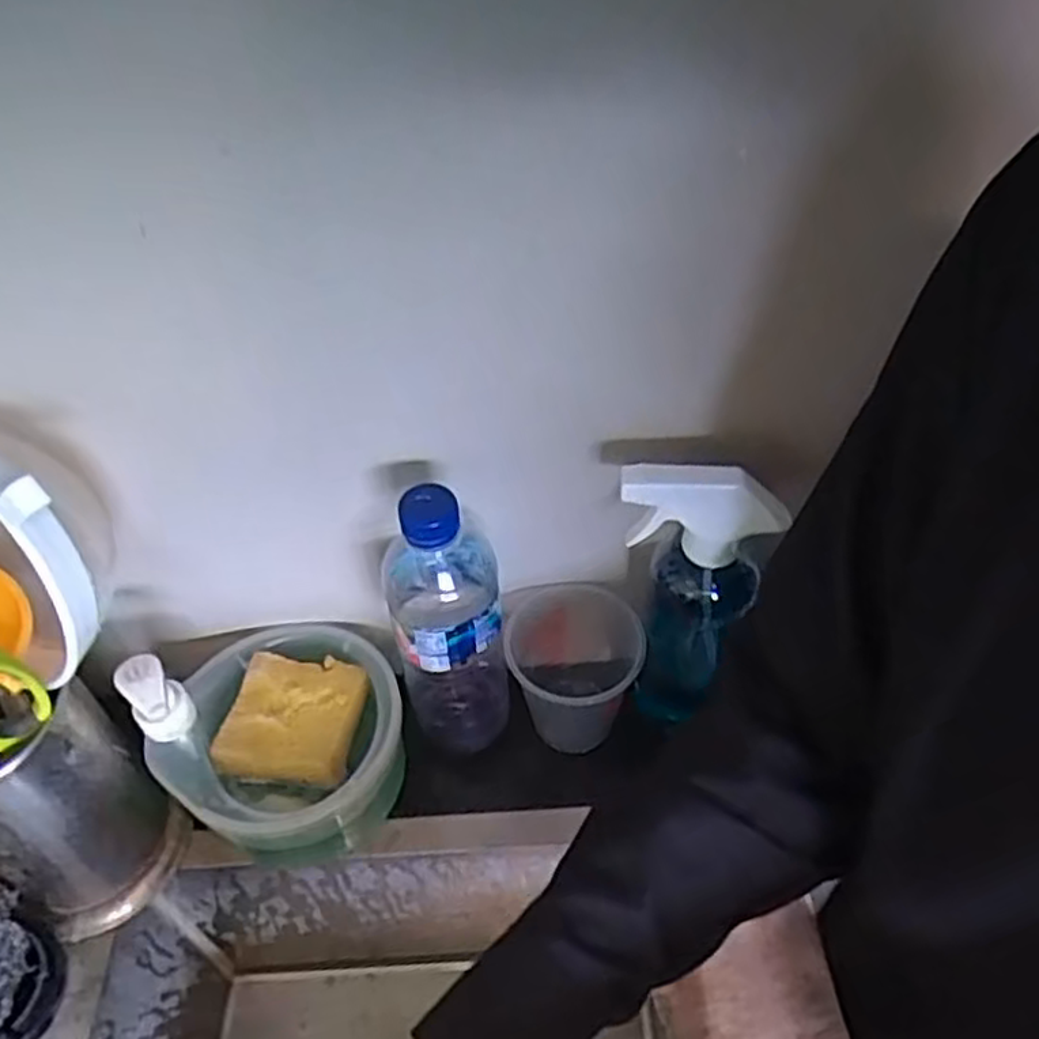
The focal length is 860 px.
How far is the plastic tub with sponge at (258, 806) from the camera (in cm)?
55.3
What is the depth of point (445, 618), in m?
0.496
